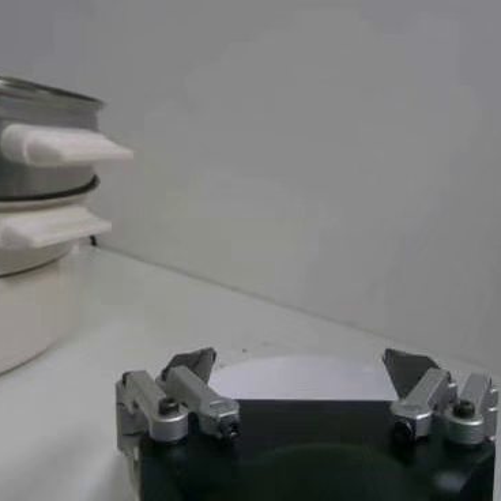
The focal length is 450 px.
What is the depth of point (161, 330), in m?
0.484
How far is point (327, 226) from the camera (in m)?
0.578
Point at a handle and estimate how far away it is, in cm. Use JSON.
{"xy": [34, 144], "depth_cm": 28.0}
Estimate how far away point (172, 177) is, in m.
0.622
